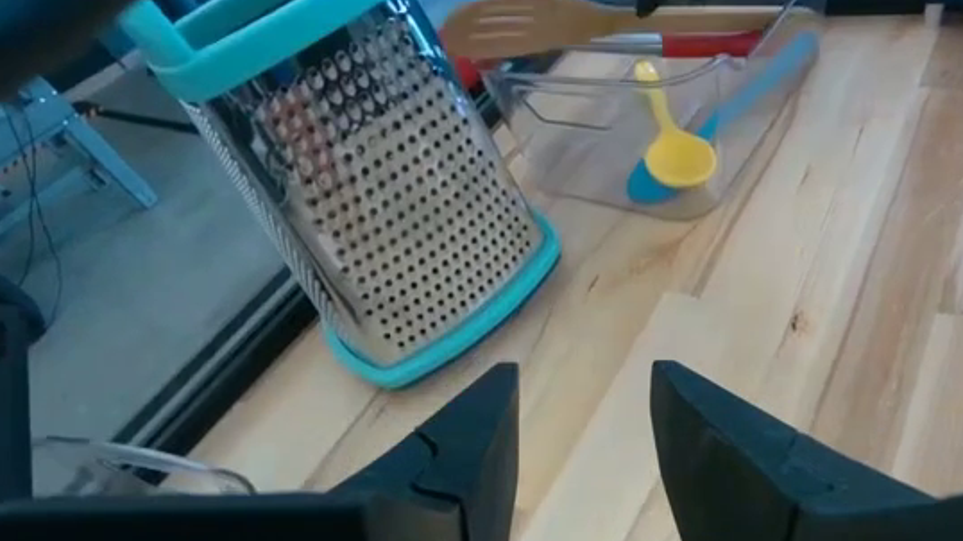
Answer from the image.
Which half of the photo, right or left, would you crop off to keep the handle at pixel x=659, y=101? left
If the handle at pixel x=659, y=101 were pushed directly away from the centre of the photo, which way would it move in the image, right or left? right
